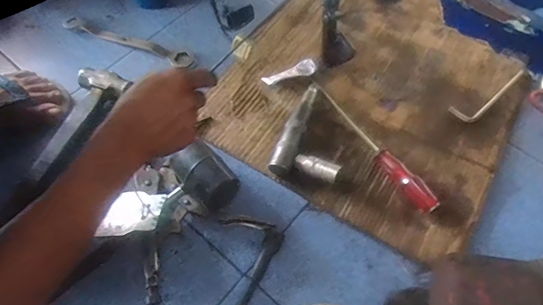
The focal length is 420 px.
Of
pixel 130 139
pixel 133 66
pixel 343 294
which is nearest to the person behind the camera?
pixel 130 139

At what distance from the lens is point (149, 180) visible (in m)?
0.58

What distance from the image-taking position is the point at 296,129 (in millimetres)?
597

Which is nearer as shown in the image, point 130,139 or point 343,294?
point 130,139

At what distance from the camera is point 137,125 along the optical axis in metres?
0.42

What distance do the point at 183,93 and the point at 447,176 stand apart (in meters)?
0.39

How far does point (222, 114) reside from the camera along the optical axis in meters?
0.65

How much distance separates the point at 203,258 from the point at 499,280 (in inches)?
14.03

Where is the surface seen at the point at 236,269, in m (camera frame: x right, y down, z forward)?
(-0.044, 0.148, 0.530)

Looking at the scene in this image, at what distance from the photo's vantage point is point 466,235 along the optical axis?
21.57 inches

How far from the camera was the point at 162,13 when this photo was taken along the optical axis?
77.1cm

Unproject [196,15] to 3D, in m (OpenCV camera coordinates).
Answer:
(-0.140, -0.255, 0.777)

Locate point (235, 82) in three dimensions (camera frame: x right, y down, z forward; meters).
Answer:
(-0.058, -0.113, 0.679)

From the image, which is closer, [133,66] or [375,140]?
[375,140]

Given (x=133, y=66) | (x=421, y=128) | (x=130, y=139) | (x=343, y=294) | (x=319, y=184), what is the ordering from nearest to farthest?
(x=130, y=139)
(x=343, y=294)
(x=319, y=184)
(x=421, y=128)
(x=133, y=66)

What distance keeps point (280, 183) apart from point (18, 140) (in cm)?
39.2

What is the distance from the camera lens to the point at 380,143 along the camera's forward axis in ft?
2.02

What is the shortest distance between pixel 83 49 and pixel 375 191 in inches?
21.38

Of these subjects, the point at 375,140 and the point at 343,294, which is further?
the point at 375,140

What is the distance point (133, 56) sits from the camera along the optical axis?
707 mm

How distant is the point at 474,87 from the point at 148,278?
0.57 metres

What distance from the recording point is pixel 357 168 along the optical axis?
1.969 ft

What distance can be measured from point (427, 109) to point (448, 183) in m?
0.13
